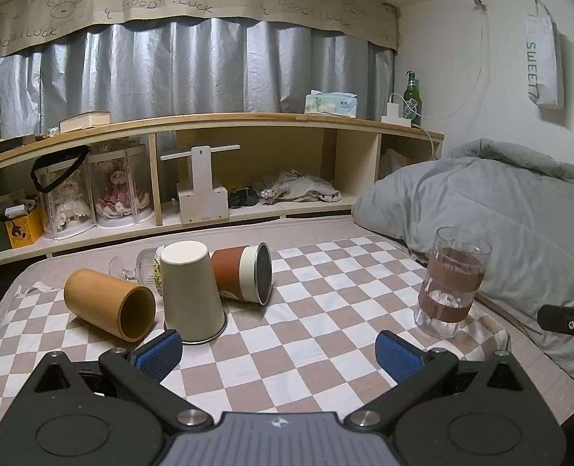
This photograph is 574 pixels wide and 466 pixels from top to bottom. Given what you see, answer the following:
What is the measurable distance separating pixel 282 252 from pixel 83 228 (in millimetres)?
589

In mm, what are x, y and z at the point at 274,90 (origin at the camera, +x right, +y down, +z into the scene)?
(-44, -530, 997)

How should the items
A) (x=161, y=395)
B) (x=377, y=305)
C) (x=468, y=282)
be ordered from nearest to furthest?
(x=161, y=395)
(x=468, y=282)
(x=377, y=305)

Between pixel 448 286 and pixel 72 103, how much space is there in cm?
113.1

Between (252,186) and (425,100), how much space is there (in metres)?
0.813

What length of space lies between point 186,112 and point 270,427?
103.8cm

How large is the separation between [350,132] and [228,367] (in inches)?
37.29

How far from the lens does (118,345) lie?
291 mm

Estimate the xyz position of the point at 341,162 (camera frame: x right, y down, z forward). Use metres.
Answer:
(0.209, -0.274, 1.096)

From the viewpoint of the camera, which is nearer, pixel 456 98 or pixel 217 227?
pixel 217 227

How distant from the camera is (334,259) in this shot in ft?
1.645

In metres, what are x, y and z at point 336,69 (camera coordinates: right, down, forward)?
(0.203, -0.679, 1.064)

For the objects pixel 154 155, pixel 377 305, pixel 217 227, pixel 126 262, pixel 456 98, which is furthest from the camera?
pixel 456 98

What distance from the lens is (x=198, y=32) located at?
2.660 feet

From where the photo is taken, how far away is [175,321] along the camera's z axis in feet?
1.003

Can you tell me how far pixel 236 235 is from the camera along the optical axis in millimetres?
707

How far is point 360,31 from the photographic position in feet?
3.289

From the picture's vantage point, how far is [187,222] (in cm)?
73.1

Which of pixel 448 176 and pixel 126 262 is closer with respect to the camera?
pixel 126 262

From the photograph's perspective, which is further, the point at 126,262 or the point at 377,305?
the point at 126,262

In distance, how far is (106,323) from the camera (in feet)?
0.898

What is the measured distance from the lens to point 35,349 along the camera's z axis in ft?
0.821

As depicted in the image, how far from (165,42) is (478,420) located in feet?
3.693
